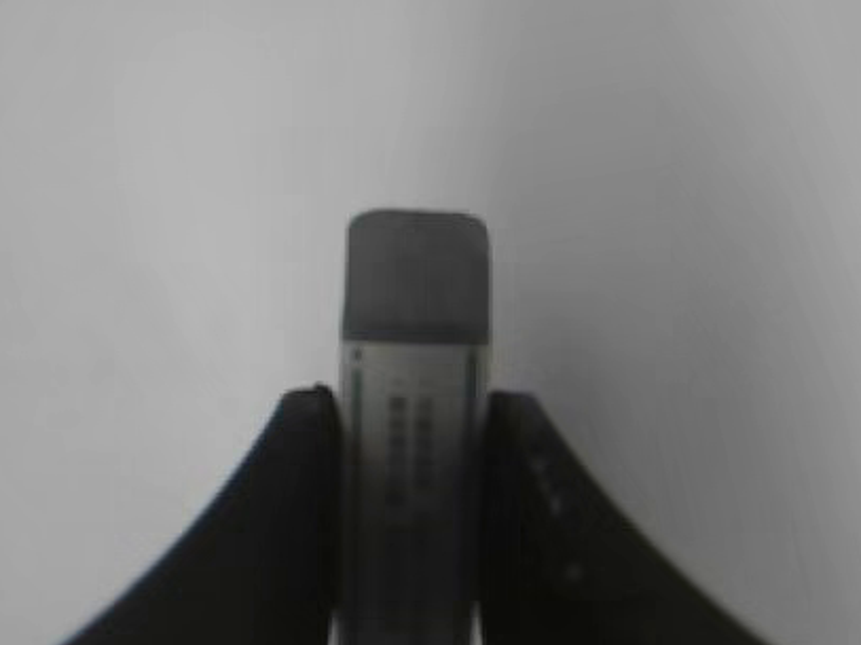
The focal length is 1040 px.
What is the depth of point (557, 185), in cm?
27.9
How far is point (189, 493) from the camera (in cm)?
27.8
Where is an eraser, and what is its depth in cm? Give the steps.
Location: (419, 354)
Endpoints: (345, 471), (476, 477)
Size in the image = √((476 − 345)² + (477 − 471)²) = 131 px
Real size ≈ 1.4 cm
Depth = focal length × real size ÷ size in the image = 1040 × 1.4 ÷ 131 = 11.1 cm
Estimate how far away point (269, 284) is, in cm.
28.0
